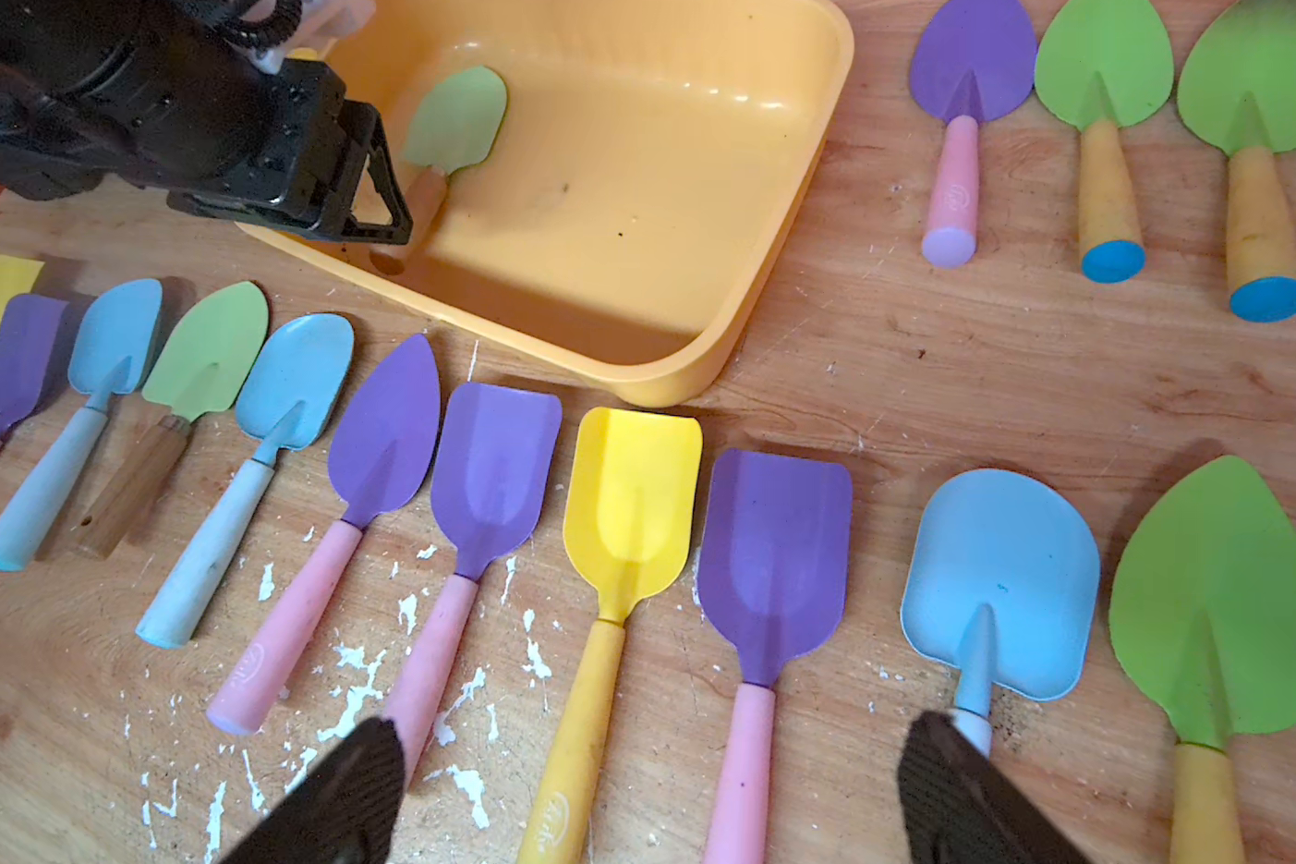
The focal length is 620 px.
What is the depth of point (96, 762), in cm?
34.5
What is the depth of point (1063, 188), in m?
0.35
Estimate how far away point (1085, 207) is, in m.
0.32
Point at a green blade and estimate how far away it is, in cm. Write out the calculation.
Location: (1106, 68)
Opposite edges: (1054, 113), (1155, 12)
Span in pixels = √((1155 - 1054)² + (113 - 12)²) = 143 px
True span ≈ 8.3 cm
Distance = focal length × true span / span in pixels = 620 × 8.3 / 143 = 36.0 cm
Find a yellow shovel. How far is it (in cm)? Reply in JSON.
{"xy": [9, 273], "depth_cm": 50.1}
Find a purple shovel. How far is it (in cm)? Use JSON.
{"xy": [385, 438], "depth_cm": 38.0}
